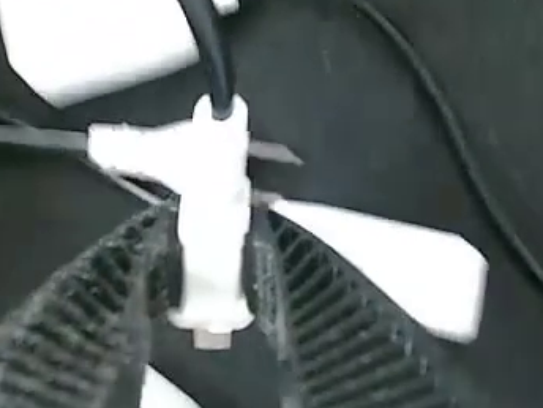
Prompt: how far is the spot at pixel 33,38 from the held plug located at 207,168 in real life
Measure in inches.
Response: about 3.0 inches

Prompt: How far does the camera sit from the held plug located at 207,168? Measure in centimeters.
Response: about 11.5 centimeters

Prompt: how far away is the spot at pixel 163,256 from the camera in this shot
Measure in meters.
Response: about 0.115 meters

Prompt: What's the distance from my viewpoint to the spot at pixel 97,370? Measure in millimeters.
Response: about 89 millimeters

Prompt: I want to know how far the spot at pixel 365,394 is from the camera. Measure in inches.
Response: about 3.5 inches

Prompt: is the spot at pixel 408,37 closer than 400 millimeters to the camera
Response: yes

